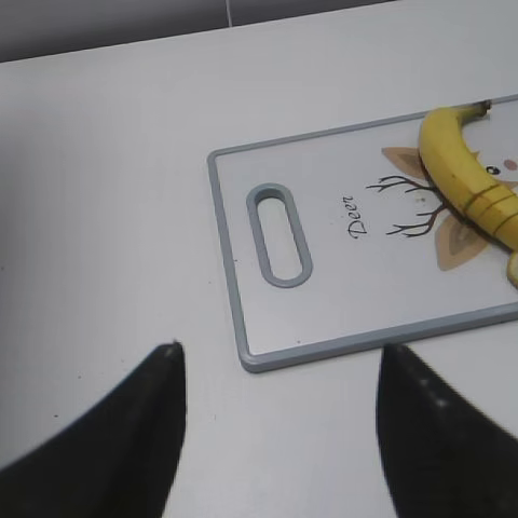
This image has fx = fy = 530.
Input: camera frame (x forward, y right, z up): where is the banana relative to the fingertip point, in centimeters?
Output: (28.8, 14.5, 8.4)
